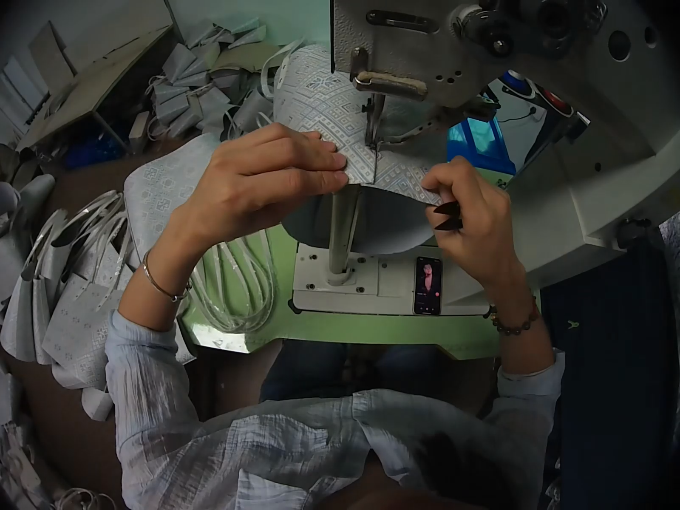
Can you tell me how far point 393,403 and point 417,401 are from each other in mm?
40

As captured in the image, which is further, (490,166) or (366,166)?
(490,166)

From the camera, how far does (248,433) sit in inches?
8.30

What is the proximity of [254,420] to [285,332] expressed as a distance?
14.49 inches

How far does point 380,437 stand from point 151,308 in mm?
285

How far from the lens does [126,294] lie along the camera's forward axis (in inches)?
8.79

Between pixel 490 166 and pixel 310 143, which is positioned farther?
pixel 490 166

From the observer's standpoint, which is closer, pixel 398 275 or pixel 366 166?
pixel 366 166

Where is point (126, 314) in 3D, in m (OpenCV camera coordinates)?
(-0.242, 0.069, 0.219)

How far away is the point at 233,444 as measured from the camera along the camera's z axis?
19.5 cm

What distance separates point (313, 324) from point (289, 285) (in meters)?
0.112

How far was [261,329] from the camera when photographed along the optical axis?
1.957 ft

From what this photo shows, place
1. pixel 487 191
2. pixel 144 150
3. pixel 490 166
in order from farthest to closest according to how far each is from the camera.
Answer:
pixel 144 150
pixel 490 166
pixel 487 191

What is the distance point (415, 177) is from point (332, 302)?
457 mm

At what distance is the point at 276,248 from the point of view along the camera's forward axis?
2.161 ft

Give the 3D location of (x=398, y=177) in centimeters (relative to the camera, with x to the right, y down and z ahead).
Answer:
(4.7, -6.1, 19.8)

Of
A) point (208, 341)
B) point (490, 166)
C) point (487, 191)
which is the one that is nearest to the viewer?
point (487, 191)

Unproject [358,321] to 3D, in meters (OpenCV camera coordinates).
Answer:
(0.044, 0.158, 0.612)

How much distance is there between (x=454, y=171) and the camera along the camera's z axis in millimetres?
163

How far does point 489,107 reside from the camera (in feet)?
0.514

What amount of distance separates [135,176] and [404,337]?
827 millimetres

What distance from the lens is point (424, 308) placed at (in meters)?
0.619

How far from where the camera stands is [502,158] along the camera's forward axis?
784 millimetres
